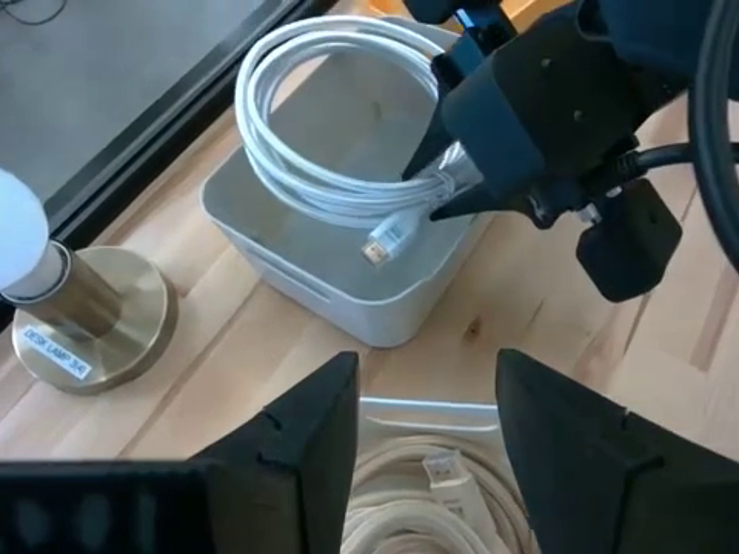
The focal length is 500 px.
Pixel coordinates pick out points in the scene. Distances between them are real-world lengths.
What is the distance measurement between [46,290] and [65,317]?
0.029 m

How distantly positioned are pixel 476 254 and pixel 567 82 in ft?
0.591

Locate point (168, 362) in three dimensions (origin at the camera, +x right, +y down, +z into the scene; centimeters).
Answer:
(-13.2, 5.6, 33.0)

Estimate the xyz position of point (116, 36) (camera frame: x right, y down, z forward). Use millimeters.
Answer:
(-1037, -987, 2058)

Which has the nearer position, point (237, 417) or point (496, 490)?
point (496, 490)

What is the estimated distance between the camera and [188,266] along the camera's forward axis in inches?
14.36

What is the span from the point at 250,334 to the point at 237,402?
4.5 cm

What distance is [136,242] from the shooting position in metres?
0.381

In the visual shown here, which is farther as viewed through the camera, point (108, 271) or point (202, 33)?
point (202, 33)

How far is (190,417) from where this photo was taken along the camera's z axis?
1.019 ft

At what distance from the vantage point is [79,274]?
0.282 meters

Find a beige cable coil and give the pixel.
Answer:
[427,491]

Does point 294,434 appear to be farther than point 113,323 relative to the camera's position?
No

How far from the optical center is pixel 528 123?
16.7 centimetres

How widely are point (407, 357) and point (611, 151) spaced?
17.6 cm

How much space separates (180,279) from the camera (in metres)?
0.361

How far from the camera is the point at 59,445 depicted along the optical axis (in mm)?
312

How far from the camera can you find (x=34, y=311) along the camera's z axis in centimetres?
27.1
